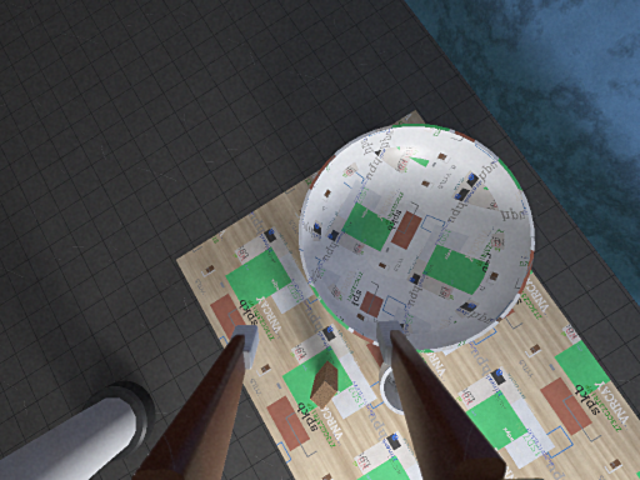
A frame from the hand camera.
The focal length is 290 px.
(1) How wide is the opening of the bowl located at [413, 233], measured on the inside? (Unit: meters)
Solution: 0.24
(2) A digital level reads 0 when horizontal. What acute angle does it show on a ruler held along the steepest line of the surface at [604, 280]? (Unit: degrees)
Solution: 0
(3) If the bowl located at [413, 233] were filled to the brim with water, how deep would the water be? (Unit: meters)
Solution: 0.07
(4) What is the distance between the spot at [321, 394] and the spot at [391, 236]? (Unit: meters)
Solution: 0.20
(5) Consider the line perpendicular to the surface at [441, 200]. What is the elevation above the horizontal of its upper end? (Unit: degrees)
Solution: 61
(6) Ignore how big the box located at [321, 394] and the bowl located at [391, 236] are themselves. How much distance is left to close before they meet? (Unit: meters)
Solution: 0.06
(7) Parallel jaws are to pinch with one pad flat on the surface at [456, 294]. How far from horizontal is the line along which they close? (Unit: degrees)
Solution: 54
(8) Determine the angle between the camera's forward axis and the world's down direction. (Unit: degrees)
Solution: 7
